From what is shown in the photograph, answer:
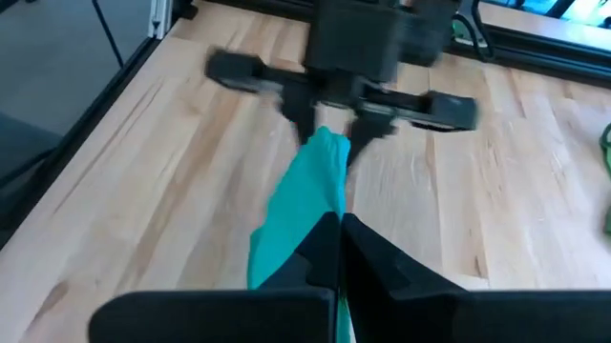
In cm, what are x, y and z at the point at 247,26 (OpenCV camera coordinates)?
(-9.0, -20.8, 43.7)

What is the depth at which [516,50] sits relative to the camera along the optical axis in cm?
46.9

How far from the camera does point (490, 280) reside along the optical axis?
27.6 centimetres

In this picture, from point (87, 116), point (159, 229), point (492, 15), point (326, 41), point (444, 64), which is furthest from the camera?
point (492, 15)

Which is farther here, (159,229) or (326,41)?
(159,229)

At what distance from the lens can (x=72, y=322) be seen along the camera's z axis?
0.22m

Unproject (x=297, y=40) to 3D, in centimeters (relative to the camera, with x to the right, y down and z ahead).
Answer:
(-1.9, -18.6, 43.4)

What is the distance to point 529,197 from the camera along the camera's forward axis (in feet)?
1.09

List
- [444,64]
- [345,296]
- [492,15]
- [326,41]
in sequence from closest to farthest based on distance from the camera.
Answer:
[345,296], [326,41], [444,64], [492,15]

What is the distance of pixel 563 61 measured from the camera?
46.9 cm

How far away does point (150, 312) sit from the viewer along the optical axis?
3.6cm

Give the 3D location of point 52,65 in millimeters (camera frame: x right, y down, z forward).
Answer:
(-1130, -468, 1335)

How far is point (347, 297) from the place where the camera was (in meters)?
0.09

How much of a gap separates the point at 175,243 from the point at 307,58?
0.611 feet

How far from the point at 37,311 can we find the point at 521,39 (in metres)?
0.67

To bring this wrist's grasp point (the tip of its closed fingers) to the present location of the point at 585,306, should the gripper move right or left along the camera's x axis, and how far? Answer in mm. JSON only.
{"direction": "right", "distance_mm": 21}

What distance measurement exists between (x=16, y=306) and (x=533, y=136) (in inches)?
21.22

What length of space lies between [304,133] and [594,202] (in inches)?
13.89

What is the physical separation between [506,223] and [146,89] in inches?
16.33

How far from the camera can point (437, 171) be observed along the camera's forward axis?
0.34 metres

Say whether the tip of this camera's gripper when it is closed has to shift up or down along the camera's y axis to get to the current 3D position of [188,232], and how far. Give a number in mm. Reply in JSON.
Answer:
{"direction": "down", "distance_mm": 33}

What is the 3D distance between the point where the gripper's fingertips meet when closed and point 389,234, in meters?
0.19

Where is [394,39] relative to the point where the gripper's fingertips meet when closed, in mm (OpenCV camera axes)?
(34, -89, 55)

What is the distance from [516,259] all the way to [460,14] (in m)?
0.34

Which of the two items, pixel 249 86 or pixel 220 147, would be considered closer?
pixel 249 86

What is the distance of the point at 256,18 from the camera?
1.475 feet

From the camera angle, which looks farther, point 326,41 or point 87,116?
point 87,116
